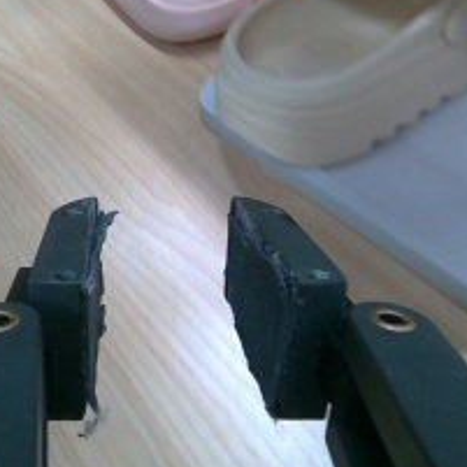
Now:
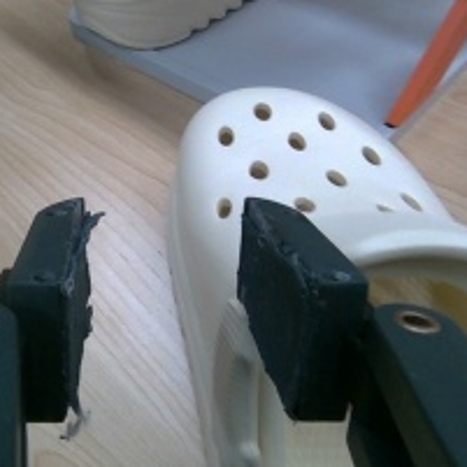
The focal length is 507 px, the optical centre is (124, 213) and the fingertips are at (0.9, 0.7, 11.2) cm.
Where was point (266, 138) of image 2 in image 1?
out of view
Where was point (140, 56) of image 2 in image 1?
[303, 177]
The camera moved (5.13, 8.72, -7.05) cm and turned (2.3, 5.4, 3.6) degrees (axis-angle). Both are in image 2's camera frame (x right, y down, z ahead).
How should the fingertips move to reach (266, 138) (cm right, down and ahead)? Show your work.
In image 1: out of view, so can't triangulate
Estimated depth ~ 18.7 cm
Right of the camera = (x - centre x) * depth / focal length = (266 - 124) * 18.7 / 507 = 5.2 cm
Down from the camera = (y - centre y) * depth / focal length = (138 - 213) * 18.7 / 507 = -2.8 cm
From the fingertips = (right, down, depth) - fingertips = (5.2, -2.8, 18.7) - (0.9, 0.7, 11.2) = (4.3, -3.5, 7.5) cm
If I closed now, would that point be between the fingertips? no
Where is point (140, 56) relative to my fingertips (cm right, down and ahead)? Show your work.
In image 1: (303, 177)
Lens distortion: small
With the camera's turn undone = (303, 177) rotated by (-2.3, -5.4, -3.6) degrees = (249, 189)
Parallax in y = 189 - 56 = 133 px
Pixels from centre = 189 - 213 = -24 px
Depth = (focal length * move down - pixels from centre * move ahead) / parallax = (507 * 8.72 - (-24) * (-7.05)) / 133 = (4421.04 - 169.2) / 133 = 4251.84 / 133 = 32.0 cm
Right of the camera = (x - centre x) * depth / focal length = (140 - 124) * 32.0 / 507 = 1.0 cm
Down from the camera = (y - centre y) * depth / focal length = (56 - 213) * 32.0 / 507 = -9.9 cm
From the fingertips = (right, down, depth) - fingertips = (1.0, -9.9, 32.0) - (0.9, 0.7, 11.2) = (0.1, -10.6, 20.8) cm
If I closed now, would that point be between the fingertips? no
